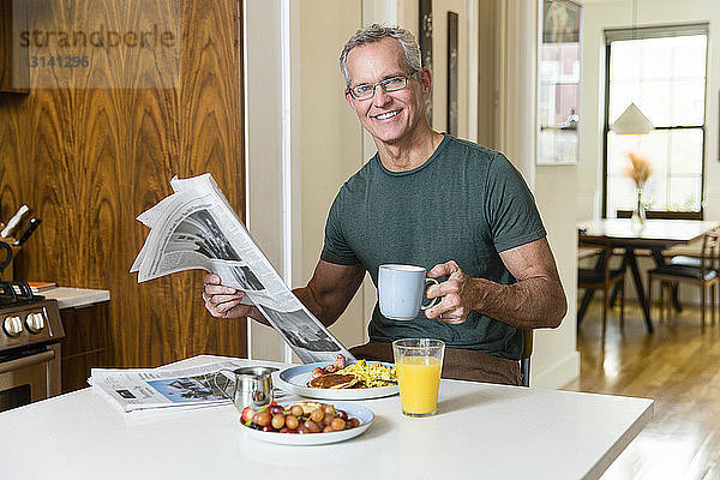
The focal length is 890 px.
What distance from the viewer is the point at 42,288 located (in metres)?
2.79

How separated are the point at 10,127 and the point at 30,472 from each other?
1.97 meters

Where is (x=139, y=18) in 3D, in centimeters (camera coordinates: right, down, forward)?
(-64, -64, 257)

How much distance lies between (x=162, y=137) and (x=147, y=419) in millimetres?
1311

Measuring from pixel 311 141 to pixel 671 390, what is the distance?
3077 millimetres

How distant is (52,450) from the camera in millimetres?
1263

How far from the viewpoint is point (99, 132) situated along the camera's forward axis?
106 inches

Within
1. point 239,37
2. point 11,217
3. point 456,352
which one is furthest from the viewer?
point 11,217

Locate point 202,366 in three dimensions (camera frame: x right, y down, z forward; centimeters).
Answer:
(-32, 25, 178)

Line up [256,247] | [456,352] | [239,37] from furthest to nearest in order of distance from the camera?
[239,37]
[456,352]
[256,247]

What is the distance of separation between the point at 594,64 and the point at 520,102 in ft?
14.4

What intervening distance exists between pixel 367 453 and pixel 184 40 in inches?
63.5

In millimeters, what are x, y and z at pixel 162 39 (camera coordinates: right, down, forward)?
(-564, -574, 2531)

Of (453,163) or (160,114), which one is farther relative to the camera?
(160,114)

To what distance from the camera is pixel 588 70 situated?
8.65m

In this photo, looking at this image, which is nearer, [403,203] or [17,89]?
[403,203]

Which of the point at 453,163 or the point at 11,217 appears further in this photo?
the point at 11,217

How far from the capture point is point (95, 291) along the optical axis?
276 centimetres

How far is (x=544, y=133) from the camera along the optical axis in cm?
481

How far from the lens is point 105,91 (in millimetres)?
2672

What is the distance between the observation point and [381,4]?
3.23 m

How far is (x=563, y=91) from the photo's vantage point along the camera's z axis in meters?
5.11

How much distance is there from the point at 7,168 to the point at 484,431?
2.14m
